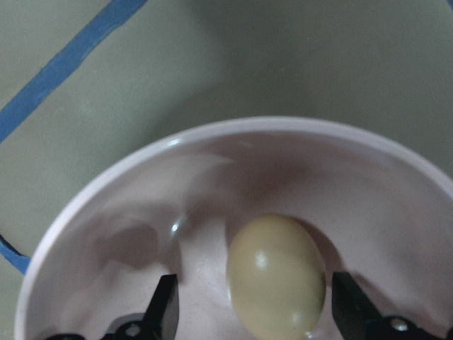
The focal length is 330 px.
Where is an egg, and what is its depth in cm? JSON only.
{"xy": [276, 278], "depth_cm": 13.1}
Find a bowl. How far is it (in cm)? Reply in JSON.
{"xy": [165, 212], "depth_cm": 15.1}
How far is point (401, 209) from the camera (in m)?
0.145
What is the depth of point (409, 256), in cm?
14.2
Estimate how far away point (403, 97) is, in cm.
15.2
